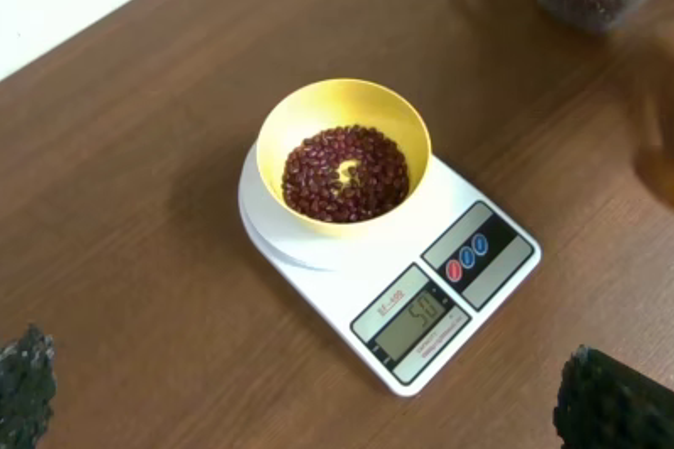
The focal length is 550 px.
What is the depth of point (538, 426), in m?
0.359
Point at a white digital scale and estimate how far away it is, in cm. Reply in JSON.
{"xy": [406, 287], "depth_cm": 39.0}
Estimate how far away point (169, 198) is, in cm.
46.6
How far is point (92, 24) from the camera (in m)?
0.580
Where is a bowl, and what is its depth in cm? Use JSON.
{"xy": [342, 102], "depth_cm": 41.7}
